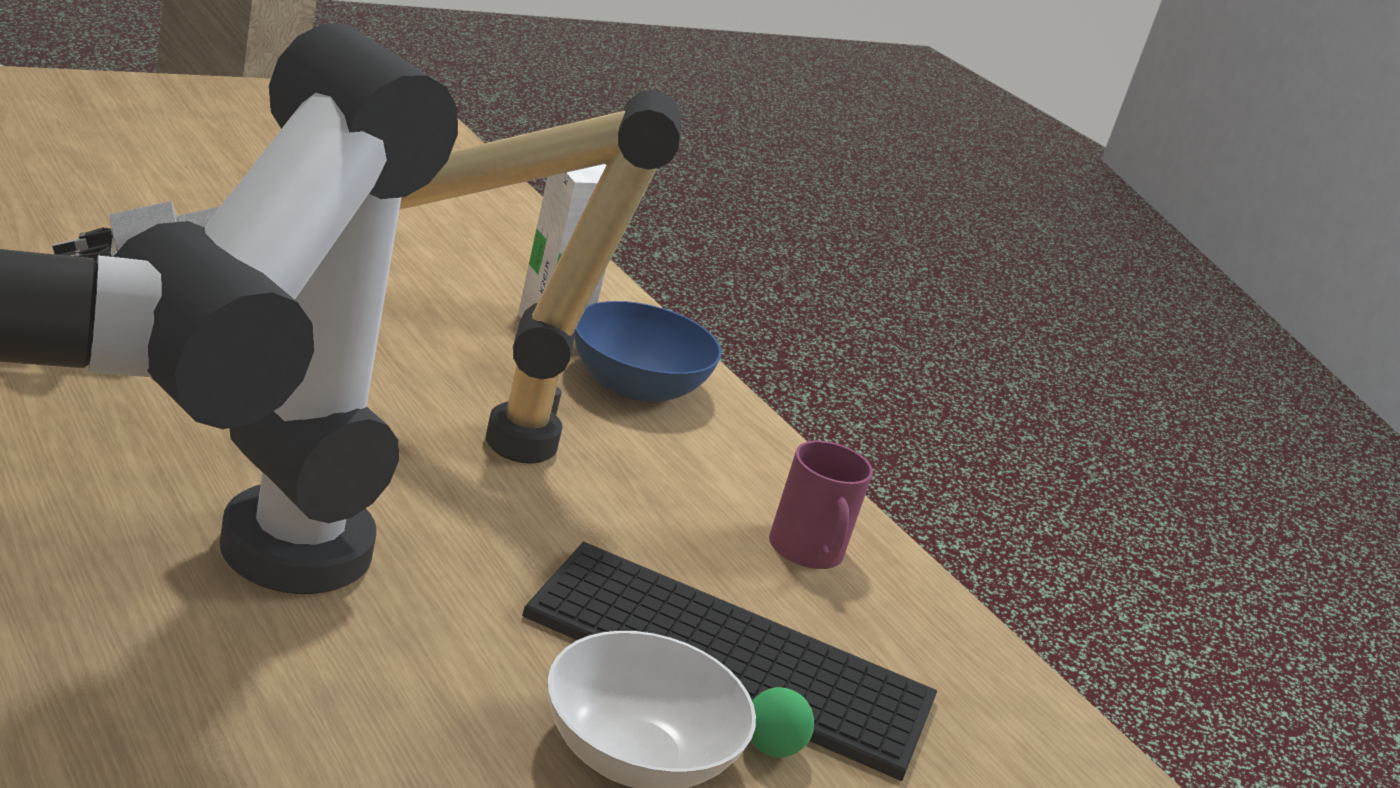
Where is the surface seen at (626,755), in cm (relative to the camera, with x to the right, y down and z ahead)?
(-5.9, 28.9, 128.0)

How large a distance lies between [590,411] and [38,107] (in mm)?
934

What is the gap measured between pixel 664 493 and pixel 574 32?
16.454 ft

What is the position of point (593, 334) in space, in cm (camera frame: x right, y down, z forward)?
(-12.4, -7.0, 187.2)

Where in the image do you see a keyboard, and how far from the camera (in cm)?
[750,646], 142.9 cm

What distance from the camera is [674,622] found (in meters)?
1.438

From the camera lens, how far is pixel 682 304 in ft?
14.224

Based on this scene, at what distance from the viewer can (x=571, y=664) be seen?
130.5cm

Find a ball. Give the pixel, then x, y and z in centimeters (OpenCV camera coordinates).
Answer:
[782,722], at (6.7, 26.6, 129.8)

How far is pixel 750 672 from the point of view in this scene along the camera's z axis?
1.395 metres

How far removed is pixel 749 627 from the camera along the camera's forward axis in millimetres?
1455

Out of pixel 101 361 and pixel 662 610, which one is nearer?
pixel 101 361

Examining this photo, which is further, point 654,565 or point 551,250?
point 551,250

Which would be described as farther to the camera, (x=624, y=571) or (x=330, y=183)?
(x=624, y=571)

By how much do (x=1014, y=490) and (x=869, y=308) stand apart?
3.127 feet

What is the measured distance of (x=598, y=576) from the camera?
1.467 metres

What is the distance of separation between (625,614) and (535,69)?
466.8cm

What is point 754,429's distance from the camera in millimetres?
1832

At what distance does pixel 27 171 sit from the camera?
1.957m
